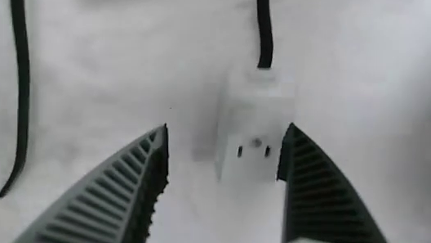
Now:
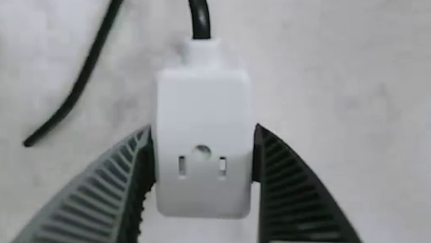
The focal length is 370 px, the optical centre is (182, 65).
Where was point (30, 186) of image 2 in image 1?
[21, 217]
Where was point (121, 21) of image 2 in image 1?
[35, 96]
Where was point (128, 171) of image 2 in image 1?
on the gripper
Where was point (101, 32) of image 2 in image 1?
[22, 109]
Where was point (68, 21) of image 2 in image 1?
out of view
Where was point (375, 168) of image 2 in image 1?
hidden
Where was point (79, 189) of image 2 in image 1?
on the gripper
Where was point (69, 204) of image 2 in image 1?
on the gripper
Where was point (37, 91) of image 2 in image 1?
out of view
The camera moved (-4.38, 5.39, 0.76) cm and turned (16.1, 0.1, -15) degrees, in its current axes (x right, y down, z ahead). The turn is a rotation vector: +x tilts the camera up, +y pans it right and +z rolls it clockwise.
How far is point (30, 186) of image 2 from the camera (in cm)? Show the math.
Match in image 1: (21, 217)
Lens distortion: small
With the camera's turn undone = (21, 217) rotated by (-16.1, -0.1, 15) degrees = (-59, 298)
Disparity in y = 298 − 186 = 112 px
Pixels from centre = 298 − 65 = 233 px
Depth = (focal length × move down − pixels from centre × move ahead) / disparity = (370 × 5.39 − 233 × 0.76) / 112 = (1994.3 − 177.08) / 112 = 1817.22 / 112 = 16.2 cm
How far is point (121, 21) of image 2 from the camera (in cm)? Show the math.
Match in image 1: (35, 96)
Lens distortion: small
With the camera's turn undone = (35, 96) rotated by (-16.1, -0.1, 15) degrees = (10, 162)
Disparity in y = 162 − 21 = 141 px
Pixels from centre = 162 − 65 = 97 px
Depth = (focal length × move down − pixels from centre × move ahead) / disparity = (370 × 5.39 − 97 × 0.76) / 141 = (1994.3 − 73.72) / 141 = 1920.58 / 141 = 13.6 cm
